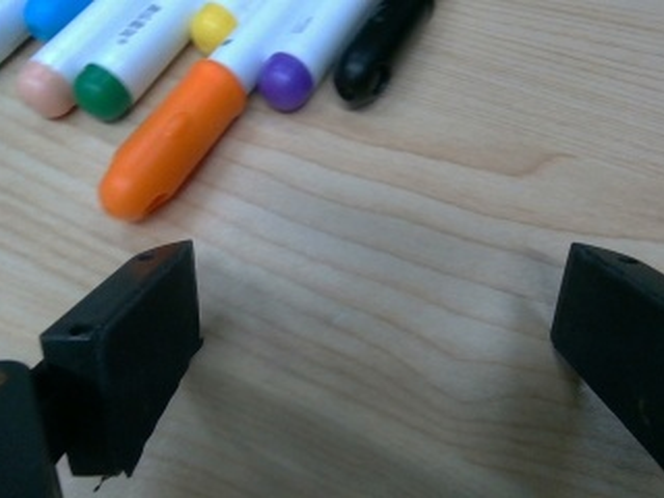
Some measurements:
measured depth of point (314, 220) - 11.7 cm.
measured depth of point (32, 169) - 12.5 cm.
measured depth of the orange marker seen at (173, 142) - 11.1 cm.
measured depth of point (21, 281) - 11.0 cm.
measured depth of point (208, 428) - 9.4 cm.
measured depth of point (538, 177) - 12.3 cm.
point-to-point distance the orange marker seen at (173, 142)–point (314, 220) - 4.0 cm.
